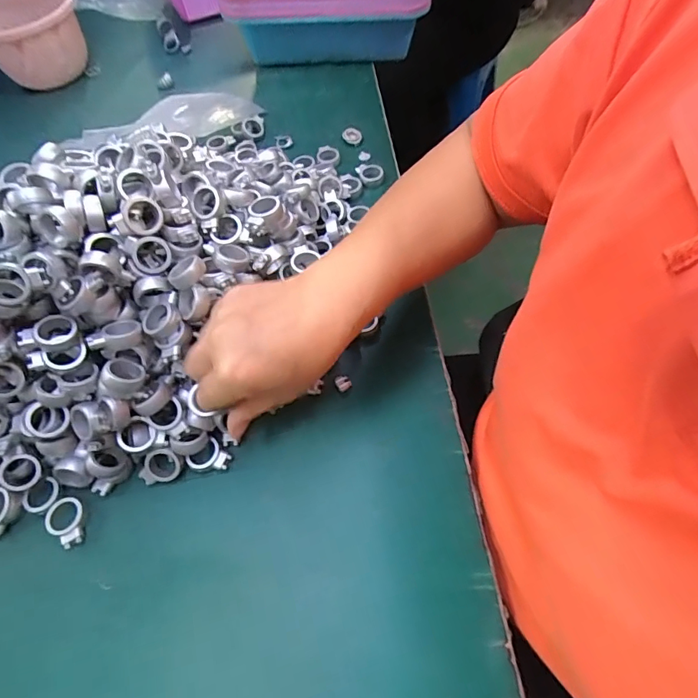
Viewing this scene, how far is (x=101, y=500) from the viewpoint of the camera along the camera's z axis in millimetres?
334

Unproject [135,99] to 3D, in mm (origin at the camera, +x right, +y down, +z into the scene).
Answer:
(-320, -375, 660)

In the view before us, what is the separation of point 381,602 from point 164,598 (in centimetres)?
14.0

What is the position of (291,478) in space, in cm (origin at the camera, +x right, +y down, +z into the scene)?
(-4.1, 9.4, 32.7)

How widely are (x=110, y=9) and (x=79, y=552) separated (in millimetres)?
783

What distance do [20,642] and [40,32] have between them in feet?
2.212

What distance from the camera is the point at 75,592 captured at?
0.303 meters

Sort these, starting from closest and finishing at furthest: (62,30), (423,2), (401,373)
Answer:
(401,373) < (423,2) < (62,30)

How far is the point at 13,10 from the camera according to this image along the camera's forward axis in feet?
2.004

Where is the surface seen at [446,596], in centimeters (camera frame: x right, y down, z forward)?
(6.2, 15.6, 28.8)

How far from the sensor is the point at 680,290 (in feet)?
0.455

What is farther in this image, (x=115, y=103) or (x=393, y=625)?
(x=115, y=103)

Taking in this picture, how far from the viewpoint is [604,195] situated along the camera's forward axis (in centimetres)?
19.6

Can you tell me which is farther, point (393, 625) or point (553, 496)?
point (393, 625)

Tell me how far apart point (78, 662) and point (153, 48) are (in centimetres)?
72.5

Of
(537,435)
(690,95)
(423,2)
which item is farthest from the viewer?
(423,2)

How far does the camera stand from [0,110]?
611mm

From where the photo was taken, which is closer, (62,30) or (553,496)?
(553,496)

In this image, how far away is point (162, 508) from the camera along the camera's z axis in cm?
32.8

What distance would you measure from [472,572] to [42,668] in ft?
0.889

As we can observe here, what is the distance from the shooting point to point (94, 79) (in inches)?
25.07

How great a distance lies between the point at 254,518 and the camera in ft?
1.034

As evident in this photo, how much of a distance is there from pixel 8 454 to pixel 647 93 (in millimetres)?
430
